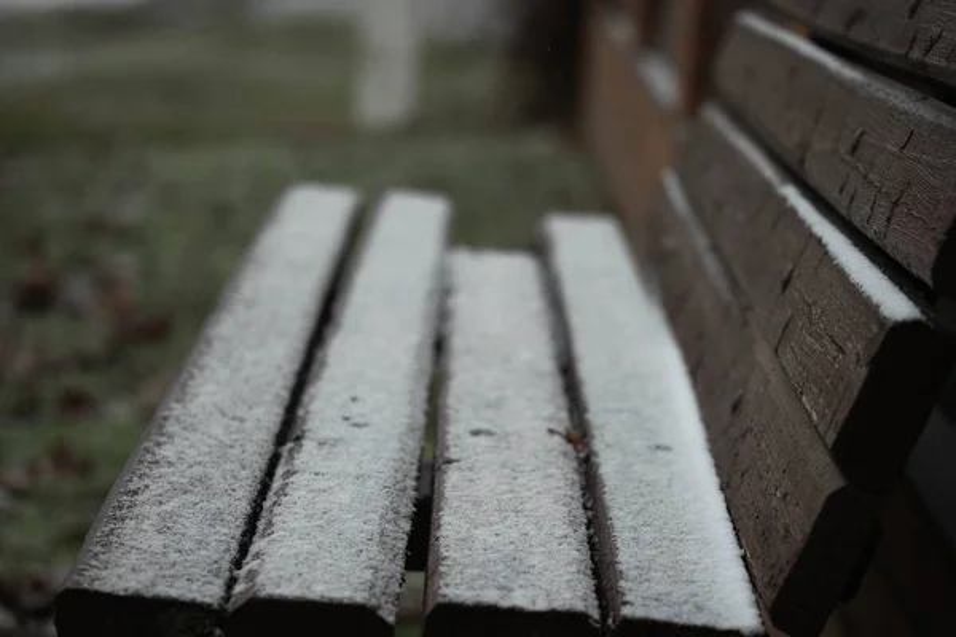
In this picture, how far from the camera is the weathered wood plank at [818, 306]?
Its depth is about 1.38 metres.

